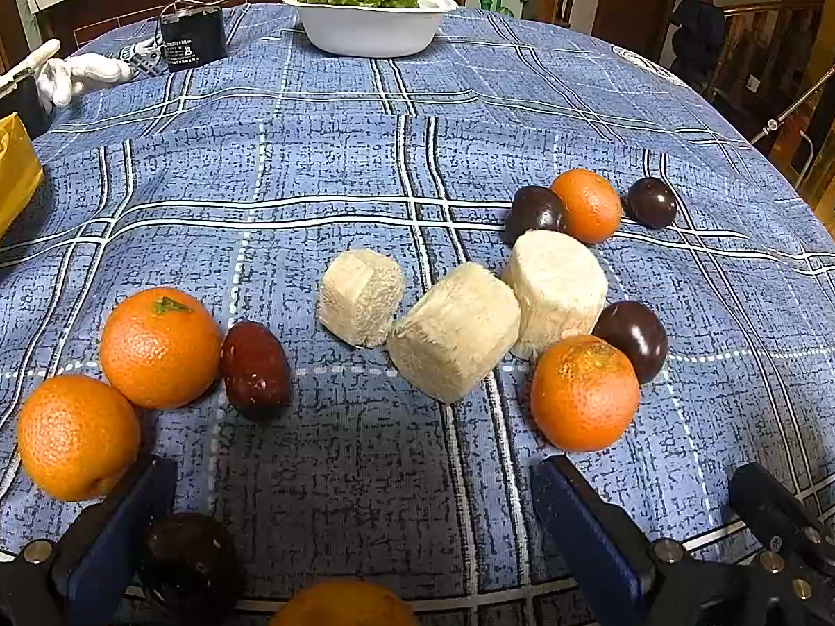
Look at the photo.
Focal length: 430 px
How much jaw opening does the red date require, in inches? Tell me briefly. Edge to edge, the red date spans 0.8 inches.
What's the spatial distance between the blue plaid tablecloth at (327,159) and the dark plum at (190,561), in inches? Use a full sentence. The distance from the blue plaid tablecloth to the dark plum is 7.1 inches.
Estimate depth: the dark plum. Measure in inches. Use a full sentence. Along the camera's viewing axis, the dark plum is 3.1 inches out.
how far is the white glove at (78,74) from the black box at (192,37) in real life
Measure in inches. Use a full sentence. The black box and the white glove sit about 4.1 inches from each other.
Give the depth of the white glove relative to the camera. Measure in inches. Use a full sentence. By my estimate, the white glove is 10.0 inches from the camera.
The black box and the red date: which is further from the camera? Use a full sentence. Between the black box and the red date, the greater distance from the camera belongs to the black box.
